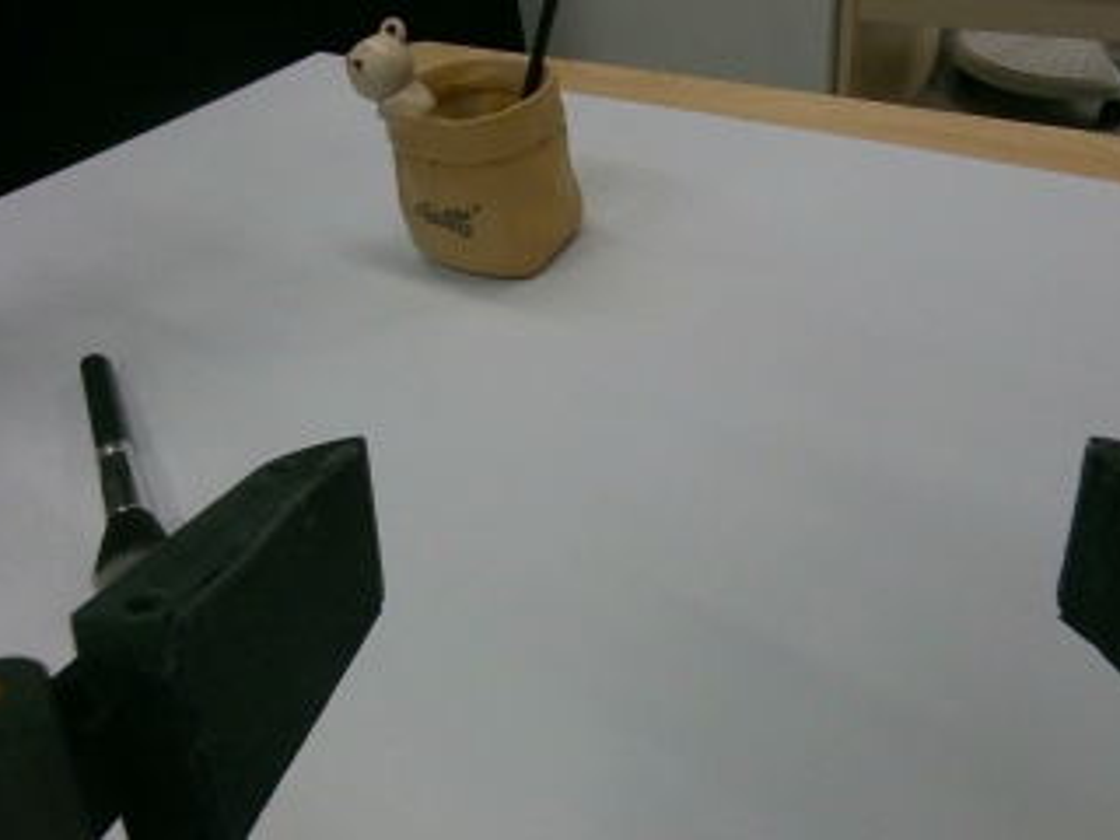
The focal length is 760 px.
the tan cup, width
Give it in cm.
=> 7.7 cm wide.
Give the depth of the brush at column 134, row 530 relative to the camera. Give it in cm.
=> Maybe 24.8 cm.
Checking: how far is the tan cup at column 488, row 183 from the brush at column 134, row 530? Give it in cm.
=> Somewhere around 18.3 cm.
